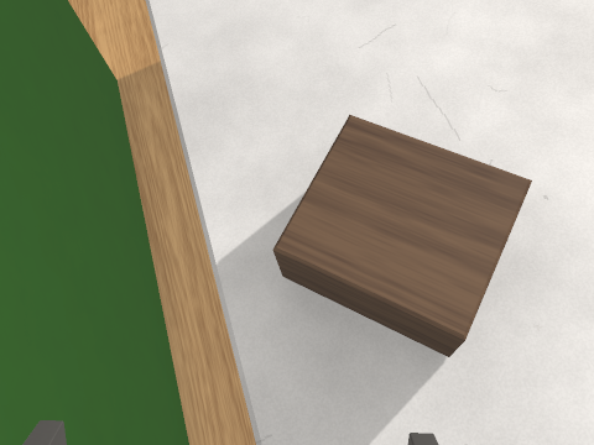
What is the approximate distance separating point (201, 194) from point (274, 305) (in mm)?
51

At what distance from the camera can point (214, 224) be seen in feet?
0.630

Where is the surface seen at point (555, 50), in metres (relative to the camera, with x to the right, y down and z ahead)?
(0.098, -0.066, 0.209)

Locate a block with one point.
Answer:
[401, 233]

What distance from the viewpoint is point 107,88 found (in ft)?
4.104

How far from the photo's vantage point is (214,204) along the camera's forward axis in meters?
0.195

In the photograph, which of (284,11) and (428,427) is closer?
(428,427)

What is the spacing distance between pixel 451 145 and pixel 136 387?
0.756 meters

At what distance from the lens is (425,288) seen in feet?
0.485

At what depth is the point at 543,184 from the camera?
0.613 ft

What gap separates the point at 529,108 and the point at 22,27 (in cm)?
84.8

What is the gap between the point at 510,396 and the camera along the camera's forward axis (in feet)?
0.527

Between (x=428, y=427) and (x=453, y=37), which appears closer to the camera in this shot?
(x=428, y=427)

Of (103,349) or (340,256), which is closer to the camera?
(340,256)

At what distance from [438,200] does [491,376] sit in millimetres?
55

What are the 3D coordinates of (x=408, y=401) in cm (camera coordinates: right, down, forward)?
(3.3, 5.4, 16.2)

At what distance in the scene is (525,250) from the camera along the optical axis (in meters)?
0.178

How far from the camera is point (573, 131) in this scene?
0.636ft
